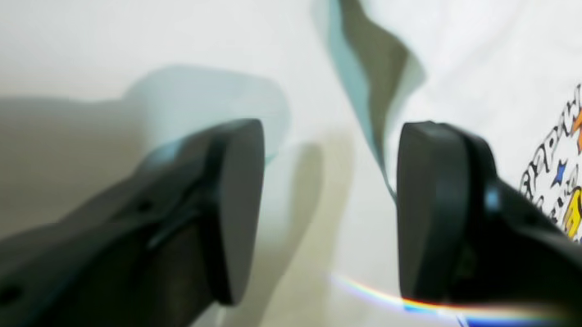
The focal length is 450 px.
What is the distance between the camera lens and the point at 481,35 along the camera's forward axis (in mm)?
176

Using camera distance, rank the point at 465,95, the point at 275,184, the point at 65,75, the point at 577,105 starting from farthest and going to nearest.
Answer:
the point at 577,105 > the point at 465,95 > the point at 275,184 > the point at 65,75

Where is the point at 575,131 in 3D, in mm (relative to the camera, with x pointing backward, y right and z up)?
(-319, 219, 24)

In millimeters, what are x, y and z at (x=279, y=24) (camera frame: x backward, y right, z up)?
(-122, -3, 38)

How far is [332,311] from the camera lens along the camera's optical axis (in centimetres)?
18.4

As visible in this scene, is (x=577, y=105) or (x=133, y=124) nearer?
(x=133, y=124)

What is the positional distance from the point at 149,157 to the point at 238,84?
2.9 cm

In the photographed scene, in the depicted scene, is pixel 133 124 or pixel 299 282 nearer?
pixel 133 124

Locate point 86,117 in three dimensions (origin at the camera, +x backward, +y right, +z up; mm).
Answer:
(-100, -43, 10)

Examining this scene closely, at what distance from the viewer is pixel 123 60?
10.1 cm

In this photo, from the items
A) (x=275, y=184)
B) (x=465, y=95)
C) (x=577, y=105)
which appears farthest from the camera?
(x=577, y=105)

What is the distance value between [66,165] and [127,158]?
1.2 cm

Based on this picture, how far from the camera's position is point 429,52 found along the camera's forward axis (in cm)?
15.4

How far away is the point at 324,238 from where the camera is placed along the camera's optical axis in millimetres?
166

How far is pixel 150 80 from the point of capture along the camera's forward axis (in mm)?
106

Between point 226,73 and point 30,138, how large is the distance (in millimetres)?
46

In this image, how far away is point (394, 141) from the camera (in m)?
0.174

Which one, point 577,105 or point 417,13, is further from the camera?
point 577,105

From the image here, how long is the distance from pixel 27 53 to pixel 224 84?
43mm

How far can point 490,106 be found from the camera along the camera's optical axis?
21.7 centimetres

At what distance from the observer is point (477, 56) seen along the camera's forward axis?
186mm

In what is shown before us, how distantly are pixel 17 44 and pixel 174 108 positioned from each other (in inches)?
1.33

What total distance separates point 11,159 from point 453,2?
141mm
